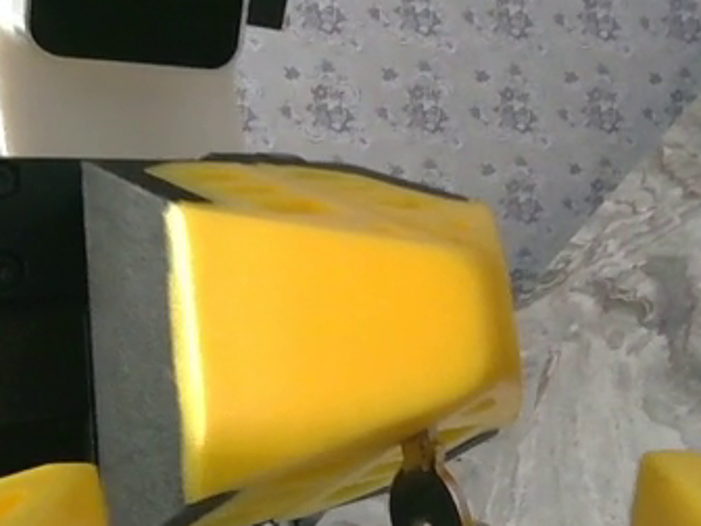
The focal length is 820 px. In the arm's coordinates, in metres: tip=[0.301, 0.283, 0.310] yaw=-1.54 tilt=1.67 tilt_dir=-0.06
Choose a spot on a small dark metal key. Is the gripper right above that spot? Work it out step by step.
Small dark metal key: pixel (424, 514)
Spot straight below the gripper: (368, 495)
Gap right in the picture ≈ 0.002 m
Gap up in the picture ≈ 0.002 m
Picture right, in the arm's axes = (cos(yaw), sin(yaw)) = (cos(-1.54), sin(-1.54)) = (0.031, -1.000)
Picture up, in the arm's axes = (-sin(yaw), cos(yaw)) = (1.000, 0.031)
Move = gap right * picture right + gap up * picture up = 0.002 * (0.031, -1.000) + 0.002 * (1.000, 0.031) = (0.002, -0.002) m
Target = tip + move = (0.301, 0.283) + (0.002, -0.002) = (0.303, 0.281) m
Distance to move = sqrt(0.002^2 + (-0.002)^2) = 0.003 m
Lined up (within 0.02 m)? 0.003 < 0.02, so yes
